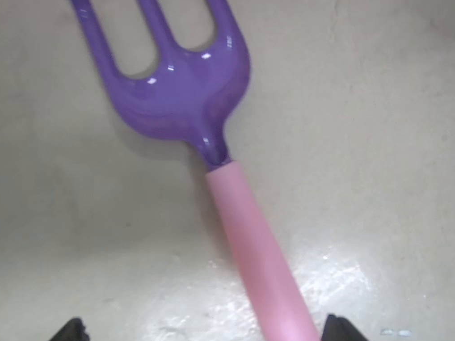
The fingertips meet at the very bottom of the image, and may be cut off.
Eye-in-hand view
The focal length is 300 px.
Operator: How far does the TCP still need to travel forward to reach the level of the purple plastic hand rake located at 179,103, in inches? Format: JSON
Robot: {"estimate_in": 3.1}
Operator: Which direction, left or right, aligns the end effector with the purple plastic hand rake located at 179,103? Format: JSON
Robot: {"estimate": "left"}
